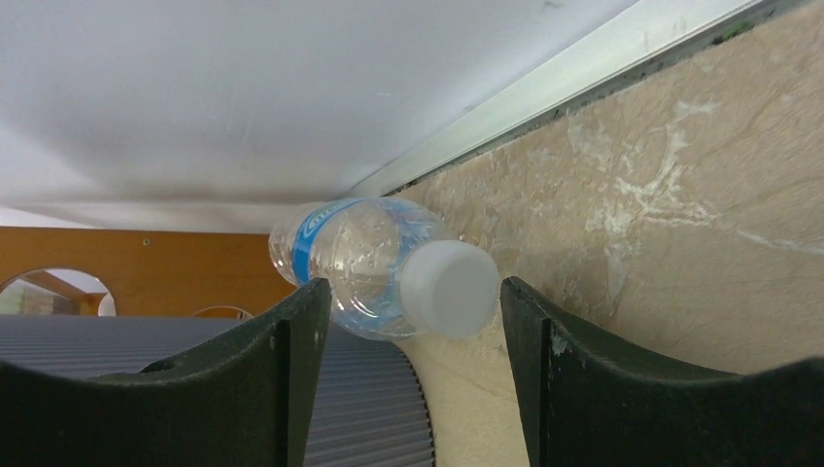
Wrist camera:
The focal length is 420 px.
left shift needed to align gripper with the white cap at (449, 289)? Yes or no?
No.
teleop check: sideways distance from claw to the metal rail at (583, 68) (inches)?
right by 2.4
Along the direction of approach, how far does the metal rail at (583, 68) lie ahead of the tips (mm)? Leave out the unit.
60
